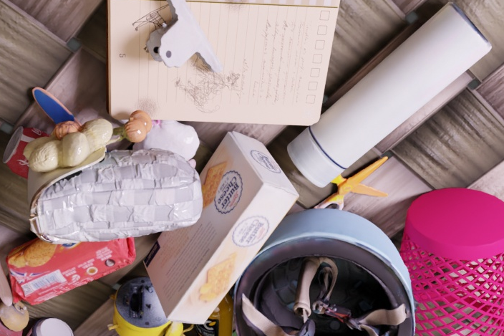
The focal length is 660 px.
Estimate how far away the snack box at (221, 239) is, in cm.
76.1
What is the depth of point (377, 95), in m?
0.677
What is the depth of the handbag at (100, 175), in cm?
65.7
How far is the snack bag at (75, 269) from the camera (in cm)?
80.2
